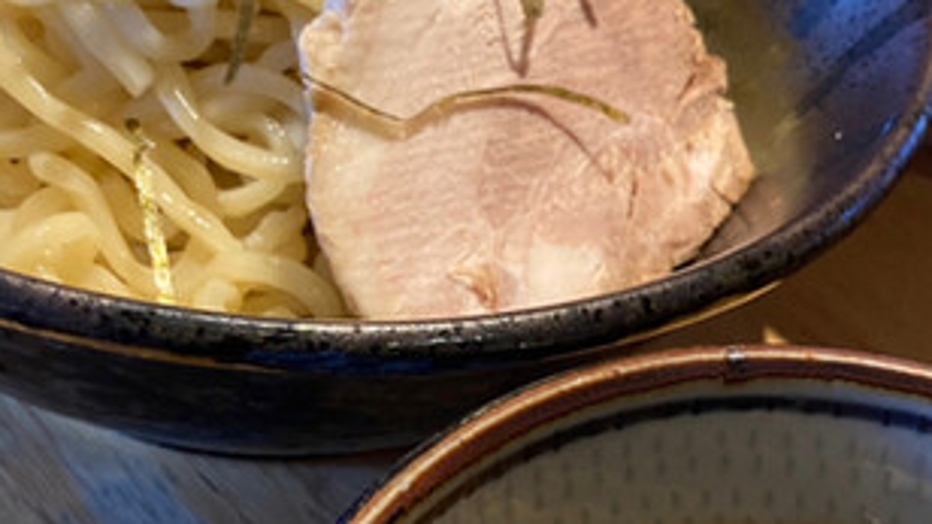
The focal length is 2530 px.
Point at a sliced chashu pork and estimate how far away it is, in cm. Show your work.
Position in the image: (512, 143)
Edge pixels: (313, 143), (724, 89)
Size in pixels = sqrt((724 - 313)**2 + (143 - 89)**2) = 415 px
Real size ~ 7.0 cm
Depth = focal length * real size / size in pixels = 2530 * 7.0 / 415 = 42.7 cm
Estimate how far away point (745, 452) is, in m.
0.347
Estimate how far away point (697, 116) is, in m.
0.443
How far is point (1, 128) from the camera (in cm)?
43.4
